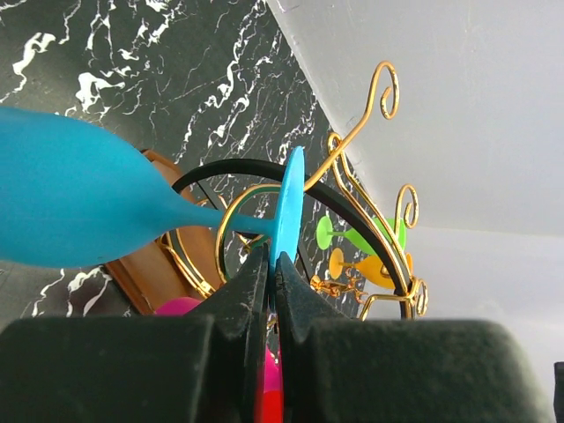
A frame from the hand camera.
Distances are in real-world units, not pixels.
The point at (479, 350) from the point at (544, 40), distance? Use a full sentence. The estimated distance from the point at (544, 40) to the point at (479, 350) is 27.1 inches.
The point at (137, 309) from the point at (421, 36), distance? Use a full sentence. The estimated distance from the point at (421, 36) to the point at (137, 309) is 23.6 inches.
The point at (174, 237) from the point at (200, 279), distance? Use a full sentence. The estimated distance from the point at (200, 279) to the point at (174, 237) is 2.7 inches.
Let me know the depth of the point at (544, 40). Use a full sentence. The point at (544, 40) lies at roughly 20.6 inches from the camera.
